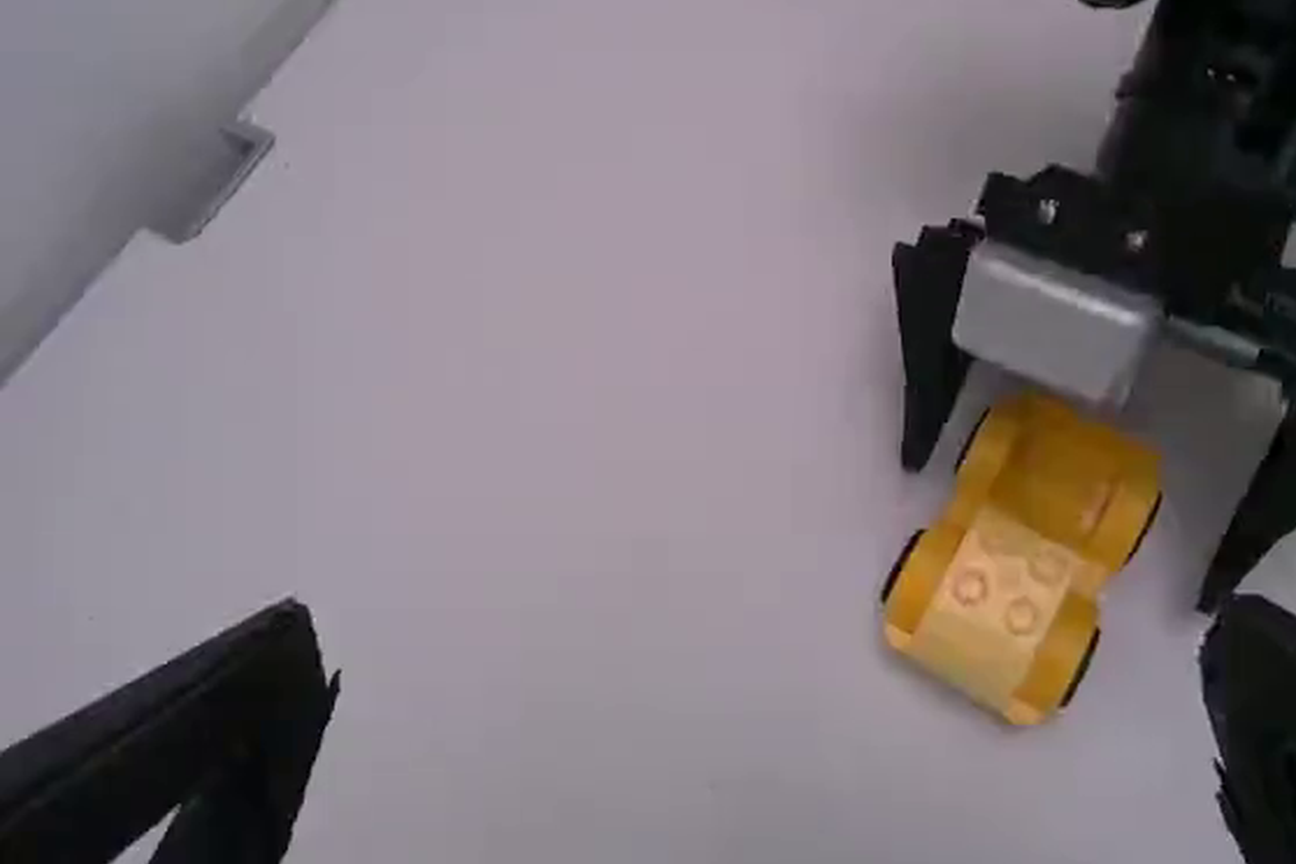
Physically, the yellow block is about 9.2 centimeters in length.
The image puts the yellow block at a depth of 25.7 centimeters.
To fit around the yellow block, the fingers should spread 4.9 centimeters.
